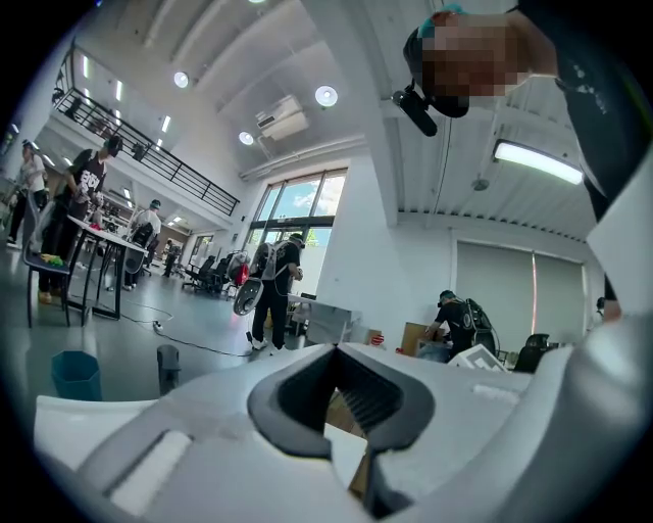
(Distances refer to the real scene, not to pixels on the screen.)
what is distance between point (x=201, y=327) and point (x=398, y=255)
It comes to 316.9cm.
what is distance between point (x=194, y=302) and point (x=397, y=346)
It comes to 379.6cm.
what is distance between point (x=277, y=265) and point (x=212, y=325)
It comes to 138.4cm.
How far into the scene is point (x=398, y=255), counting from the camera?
I'd estimate 252.3cm.
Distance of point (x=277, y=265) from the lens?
174.1cm, roughly.
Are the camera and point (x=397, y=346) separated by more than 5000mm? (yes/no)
no
